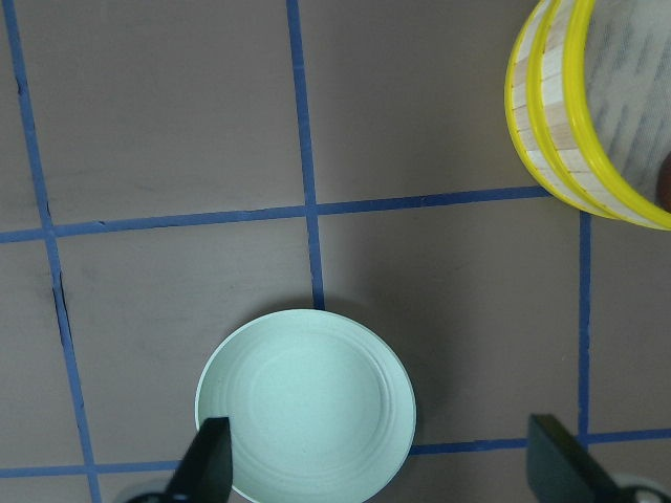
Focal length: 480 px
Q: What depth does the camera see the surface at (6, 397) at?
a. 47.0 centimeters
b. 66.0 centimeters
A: a
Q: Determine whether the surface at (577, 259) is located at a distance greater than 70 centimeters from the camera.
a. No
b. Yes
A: a
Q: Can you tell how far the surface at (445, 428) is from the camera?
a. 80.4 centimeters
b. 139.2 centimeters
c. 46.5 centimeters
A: c
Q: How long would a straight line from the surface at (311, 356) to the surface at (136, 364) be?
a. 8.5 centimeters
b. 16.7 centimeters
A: b
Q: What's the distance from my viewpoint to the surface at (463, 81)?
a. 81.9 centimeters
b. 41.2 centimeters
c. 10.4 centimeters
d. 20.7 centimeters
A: b
